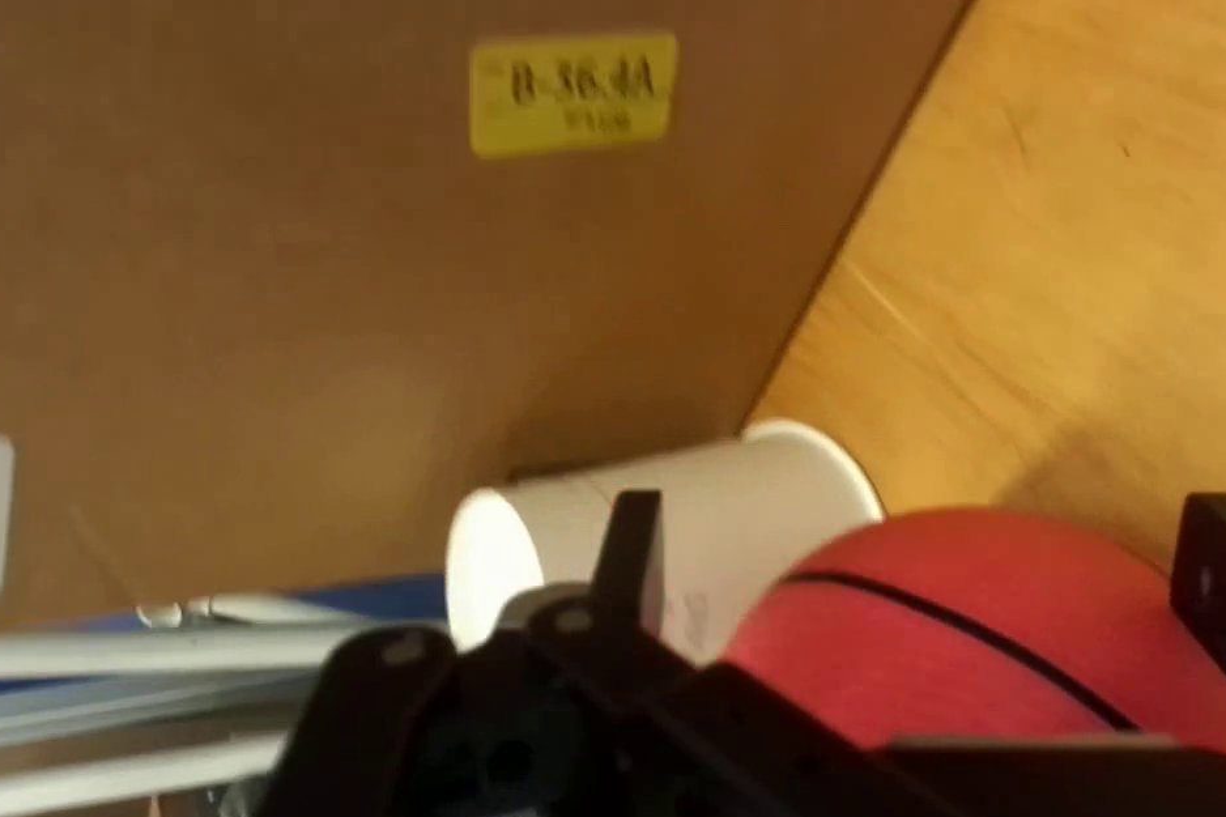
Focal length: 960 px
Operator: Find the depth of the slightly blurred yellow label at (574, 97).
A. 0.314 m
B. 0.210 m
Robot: B. 0.210 m
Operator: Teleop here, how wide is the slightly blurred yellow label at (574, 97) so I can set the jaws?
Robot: 0.026 m
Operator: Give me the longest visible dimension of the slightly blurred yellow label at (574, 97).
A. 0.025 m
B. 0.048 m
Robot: B. 0.048 m
